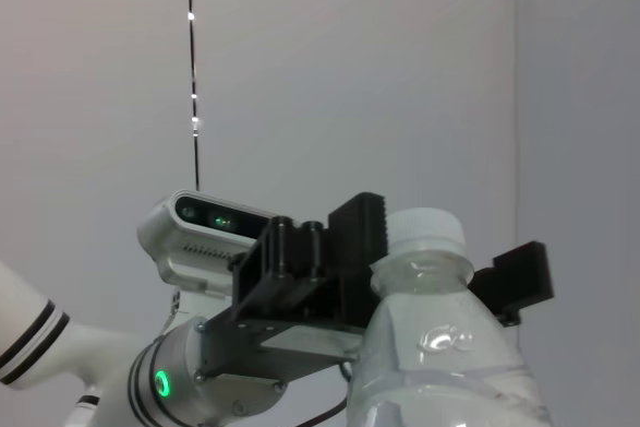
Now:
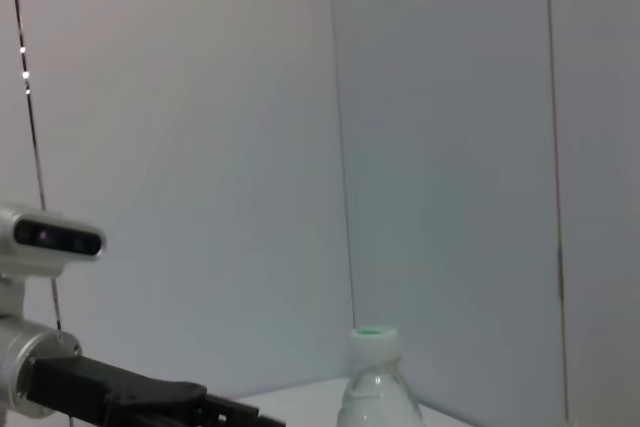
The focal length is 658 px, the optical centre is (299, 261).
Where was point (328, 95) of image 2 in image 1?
[506, 142]
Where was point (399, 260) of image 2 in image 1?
[585, 333]
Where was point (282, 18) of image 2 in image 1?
[461, 58]
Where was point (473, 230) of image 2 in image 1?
out of view
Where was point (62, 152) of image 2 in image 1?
[223, 193]
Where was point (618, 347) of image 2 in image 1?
out of view
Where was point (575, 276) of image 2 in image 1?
out of view
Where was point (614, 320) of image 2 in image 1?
out of view
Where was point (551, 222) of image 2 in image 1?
out of view
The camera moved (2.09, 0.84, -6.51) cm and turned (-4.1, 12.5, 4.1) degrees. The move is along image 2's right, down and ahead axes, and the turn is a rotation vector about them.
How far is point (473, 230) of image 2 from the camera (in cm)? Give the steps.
Same point in image 1: out of view, so can't triangulate
Depth by eye ≈ 69.9 cm
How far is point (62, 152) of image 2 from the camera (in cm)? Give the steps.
Same point in image 1: (223, 193)
Lens distortion: small
Without the rotation = (223, 193) rotated by (4.1, -12.5, -4.1) degrees = (63, 151)
Shift in x = 63 − 62 = 1 px, too small to triangulate
Depth by eye ≈ 78.6 cm
